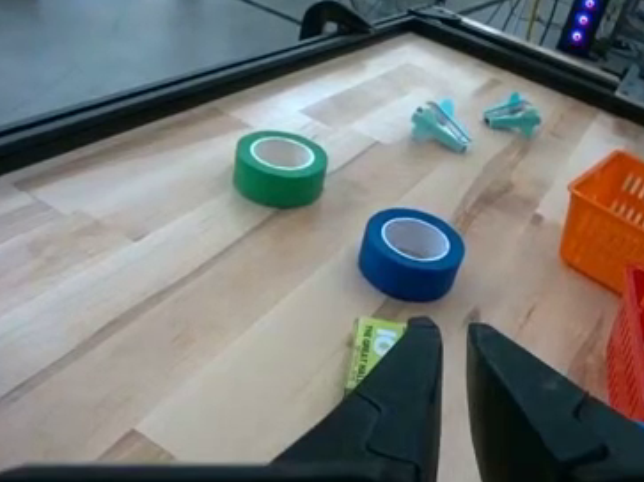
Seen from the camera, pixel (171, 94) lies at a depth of 46.9 centimetres.
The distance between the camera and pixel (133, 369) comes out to 26.2 centimetres.
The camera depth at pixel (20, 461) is 22.6 centimetres.
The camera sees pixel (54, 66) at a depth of 224.0 centimetres.
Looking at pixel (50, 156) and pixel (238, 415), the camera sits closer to pixel (238, 415).
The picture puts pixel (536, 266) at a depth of 38.8 centimetres.
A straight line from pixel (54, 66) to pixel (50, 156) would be 209.9 centimetres long.
